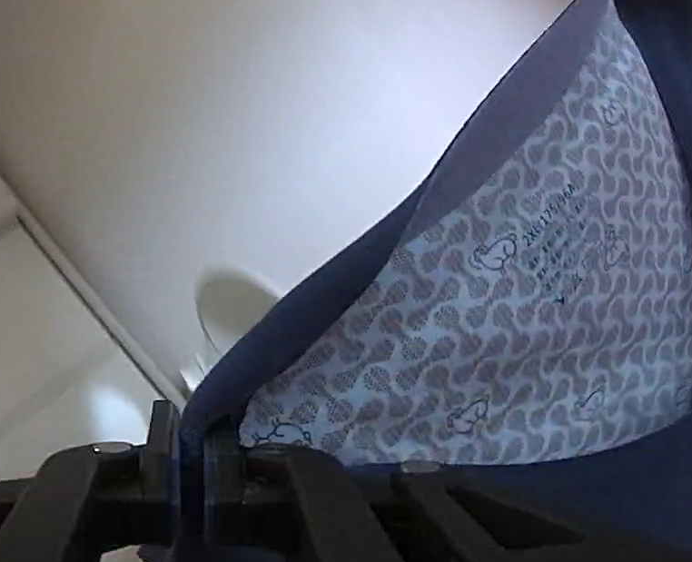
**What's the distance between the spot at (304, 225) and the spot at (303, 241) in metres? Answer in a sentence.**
A straight line from the spot at (304, 225) to the spot at (303, 241) would be 0.05 m long.

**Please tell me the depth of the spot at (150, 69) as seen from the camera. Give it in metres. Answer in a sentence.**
In this image, the depth of the spot at (150, 69) is roughly 1.68 m.

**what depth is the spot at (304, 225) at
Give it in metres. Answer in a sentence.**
From where the picture was taken, the spot at (304, 225) is about 1.72 m away.

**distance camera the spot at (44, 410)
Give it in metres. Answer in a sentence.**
The z-distance from the camera to the spot at (44, 410) is 2.02 m.

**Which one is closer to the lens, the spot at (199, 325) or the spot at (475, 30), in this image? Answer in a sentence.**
Checking the spot at (199, 325) against the spot at (475, 30), the one with less depth is the spot at (475, 30).

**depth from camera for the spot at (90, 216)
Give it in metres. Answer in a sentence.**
The spot at (90, 216) has a depth from the camera of 2.06 m.

